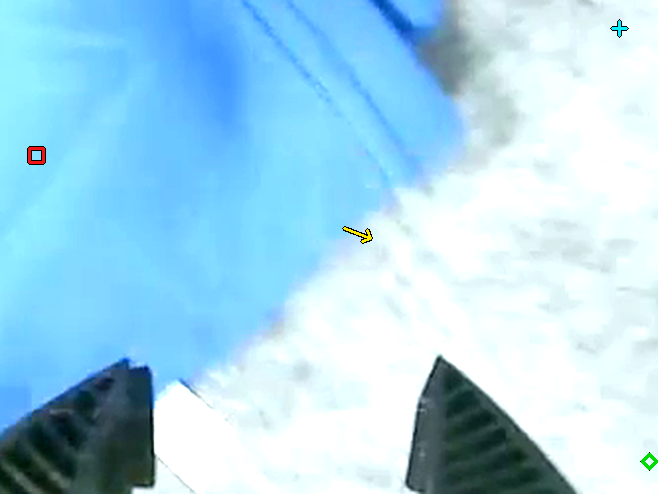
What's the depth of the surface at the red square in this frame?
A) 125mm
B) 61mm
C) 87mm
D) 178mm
D
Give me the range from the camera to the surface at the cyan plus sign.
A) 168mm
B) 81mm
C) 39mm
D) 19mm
A
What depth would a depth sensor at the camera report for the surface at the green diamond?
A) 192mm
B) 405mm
A
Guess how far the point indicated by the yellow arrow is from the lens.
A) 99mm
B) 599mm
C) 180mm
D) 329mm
C
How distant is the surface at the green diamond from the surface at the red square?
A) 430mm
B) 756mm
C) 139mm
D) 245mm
C
